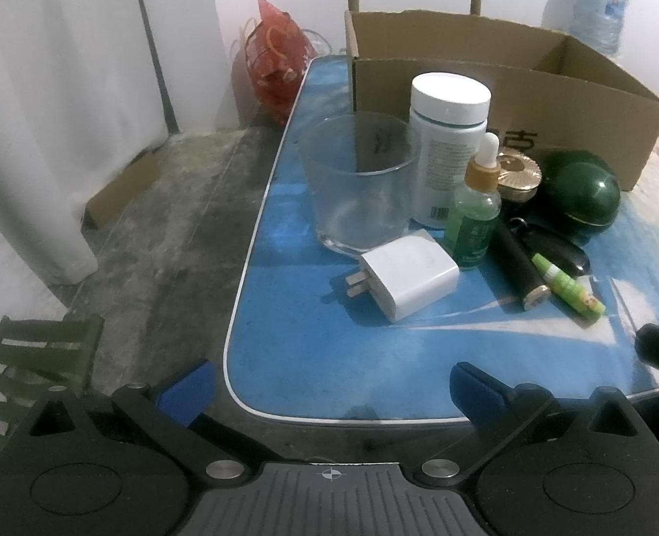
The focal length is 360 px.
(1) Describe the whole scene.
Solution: A blue table with a pale edge holds a clear cup, bottles, a white plug and other small items in front of an open cardboard box. Black gripper parts fill the bottom of the view. The floor is grey, and a red plastic bag sits near the wall in the background.
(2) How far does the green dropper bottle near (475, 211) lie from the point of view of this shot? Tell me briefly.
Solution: It's about 0.204 m away.
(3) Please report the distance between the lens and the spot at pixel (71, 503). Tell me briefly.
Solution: It's roughly 0.042 m from the lens.
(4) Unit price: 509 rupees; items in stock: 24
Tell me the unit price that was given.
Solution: 509 rupees
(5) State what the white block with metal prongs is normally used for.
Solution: Charging electronic devices from a wall outlet
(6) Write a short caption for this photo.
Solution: A robot gripper faces a blue table holding assorted small items and an open box.
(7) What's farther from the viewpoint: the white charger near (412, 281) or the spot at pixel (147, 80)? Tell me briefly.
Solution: The spot at pixel (147, 80), I'd say.
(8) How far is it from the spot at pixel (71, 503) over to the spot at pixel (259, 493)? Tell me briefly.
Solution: Straight line: 0.036 m.
